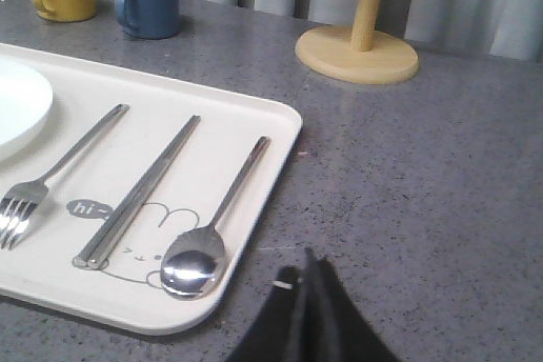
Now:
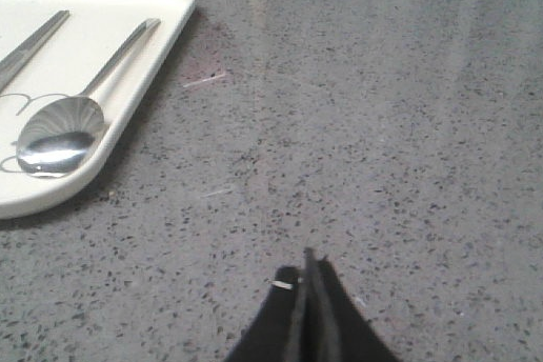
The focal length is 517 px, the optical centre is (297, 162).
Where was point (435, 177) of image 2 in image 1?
[471, 361]
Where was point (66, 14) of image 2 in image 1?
[198, 119]
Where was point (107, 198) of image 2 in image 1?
[220, 326]
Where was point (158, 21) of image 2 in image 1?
[269, 141]
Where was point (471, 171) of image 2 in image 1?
[502, 361]
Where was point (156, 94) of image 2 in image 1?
[261, 222]
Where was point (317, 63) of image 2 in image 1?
[392, 212]
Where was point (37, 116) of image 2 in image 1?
[177, 240]
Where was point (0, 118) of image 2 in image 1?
[146, 227]
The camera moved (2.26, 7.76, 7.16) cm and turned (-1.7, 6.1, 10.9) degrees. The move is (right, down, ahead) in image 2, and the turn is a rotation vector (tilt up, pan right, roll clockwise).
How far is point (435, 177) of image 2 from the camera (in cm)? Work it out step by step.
Same point in image 1: (471, 361)
Lens distortion: small
Without the rotation = (471, 361) rotated by (1.7, -6.1, -10.9) degrees = (442, 308)
Shift in y = 308 − 177 = 131 px
Pixels from centre = 308 − 162 = 146 px
Depth = (focal length × move down − pixels from centre × move ahead) ÷ shift = (517 × 7.76 − 146 × 7.16) ÷ 131 = (4011.92 − 1045.36) ÷ 131 = 2966.56 ÷ 131 = 22.6 cm
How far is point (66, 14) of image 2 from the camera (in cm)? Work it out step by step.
Same point in image 1: (198, 119)
Lens distortion: small
Without the rotation = (198, 119) rotated by (1.7, -6.1, -10.9) degrees = (131, 128)
Shift in y = 128 − 14 = 114 px
Pixels from centre = 128 − 162 = -34 px
Depth = (focal length × move down − pixels from centre × move ahead) ÷ shift = (517 × 7.76 − (-34) × 7.16) ÷ 114 = (4011.92 − (-243.44)) ÷ 114 = 4255.36 ÷ 114 = 37.3 cm
